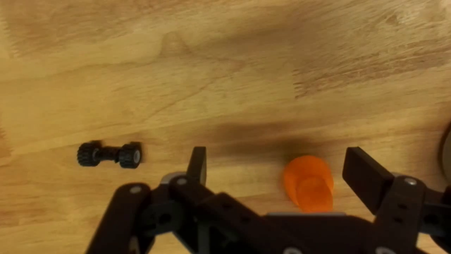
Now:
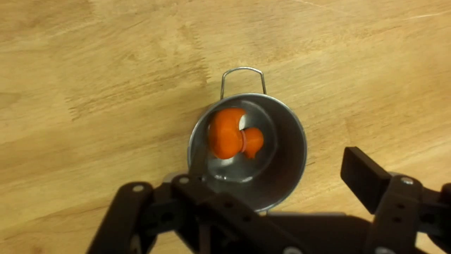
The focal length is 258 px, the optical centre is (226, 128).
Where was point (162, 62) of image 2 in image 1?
[434, 29]
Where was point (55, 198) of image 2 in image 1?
[259, 180]
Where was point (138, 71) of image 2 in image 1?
[396, 40]
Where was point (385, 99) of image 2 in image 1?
out of view
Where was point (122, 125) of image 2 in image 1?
[354, 109]
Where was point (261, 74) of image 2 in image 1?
out of view
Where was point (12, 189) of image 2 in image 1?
[218, 164]
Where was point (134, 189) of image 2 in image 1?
on the gripper
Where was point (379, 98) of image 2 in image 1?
out of view
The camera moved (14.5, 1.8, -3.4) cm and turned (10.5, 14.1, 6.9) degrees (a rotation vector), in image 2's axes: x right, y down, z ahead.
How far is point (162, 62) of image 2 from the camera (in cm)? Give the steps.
Match in image 1: (434, 29)
Lens distortion: small
Without the rotation = (434, 29) rotated by (-10.5, -14.1, -6.9) degrees = (330, 74)
Parallax in x = 330 − 162 = 168 px
Pixels from centre = 330 − 226 = 104 px
Depth = (focal length × move right − pixels from centre × move ahead) / parallax = (258 × 14.5 − 104 × (-3.4)) / 168 = (3741 − (-353.6)) / 168 = 4094.6 / 168 = 24.4 cm
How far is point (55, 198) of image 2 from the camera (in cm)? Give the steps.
Match in image 1: (259, 180)
Lens distortion: small
Without the rotation = (259, 180) rotated by (-10.5, -14.1, -6.9) degrees = (205, 231)
Parallax in x = 205 − 55 = 150 px
Pixels from centre = 205 − 226 = -21 px
Depth = (focal length × move right − pixels from centre × move ahead) / parallax = (258 × 14.5 − (-21) × (-3.4)) / 150 = (3741 − 71.4) / 150 = 3669.6 / 150 = 24.5 cm
